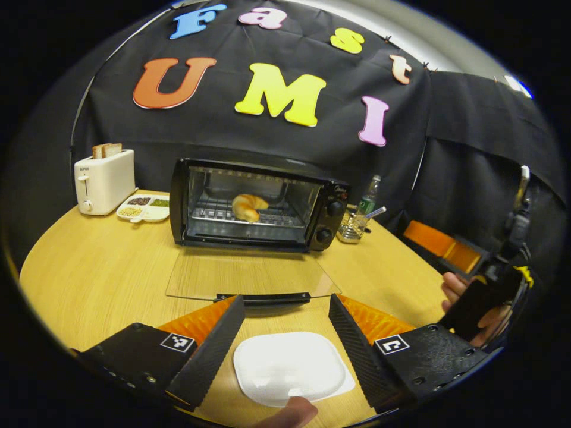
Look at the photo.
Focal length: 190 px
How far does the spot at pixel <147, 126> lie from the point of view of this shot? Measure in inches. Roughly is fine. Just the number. 19
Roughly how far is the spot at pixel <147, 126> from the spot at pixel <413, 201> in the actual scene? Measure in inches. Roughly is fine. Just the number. 53
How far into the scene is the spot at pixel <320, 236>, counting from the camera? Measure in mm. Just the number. 394
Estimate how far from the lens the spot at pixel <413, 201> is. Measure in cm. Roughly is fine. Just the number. 93
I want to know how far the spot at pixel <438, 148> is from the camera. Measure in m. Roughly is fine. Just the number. 0.76
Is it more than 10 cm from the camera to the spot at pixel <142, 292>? Yes.
